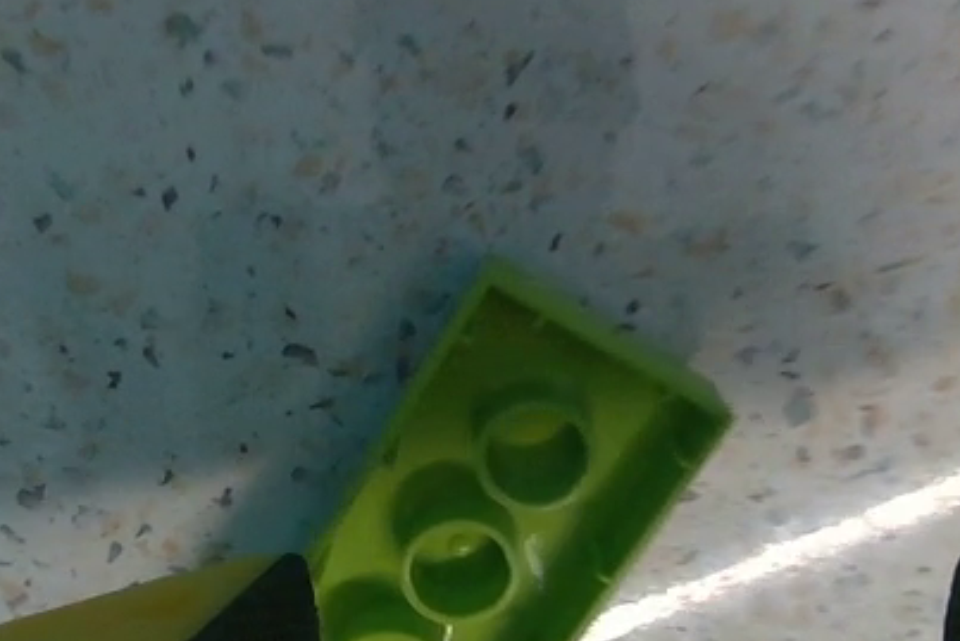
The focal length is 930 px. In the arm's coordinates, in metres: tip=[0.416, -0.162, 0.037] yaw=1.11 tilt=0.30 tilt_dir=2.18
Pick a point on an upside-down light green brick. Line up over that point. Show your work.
Upside-down light green brick: at (501, 565)
Spot straight below the gripper: (617, 549)
Gap right in the picture ≈ -0.012 m
Gap up in the picture ≈ -0.003 m
Picture right, in the arm's axes = (cos(yaw), sin(yaw)) = (cos(1.11), sin(1.11)) = (0.445, 0.896)
Picture up, in the arm's axes = (-sin(yaw), cos(yaw)) = (-0.896, 0.445)
Move = gap right · picture right + gap up · picture up = -0.012 · (0.445, 0.896) + (-0.003) · (-0.896, 0.445) = (-0.003, -0.012) m
Goal = tip + move = (0.416, -0.162) + (-0.003, -0.012) = (0.413, -0.174) m
Length of the move = √((-0.003)² + (-0.012)²) = 0.012 m
Already lined up (within 0.02 m)? 0.012 < 0.02, so yes
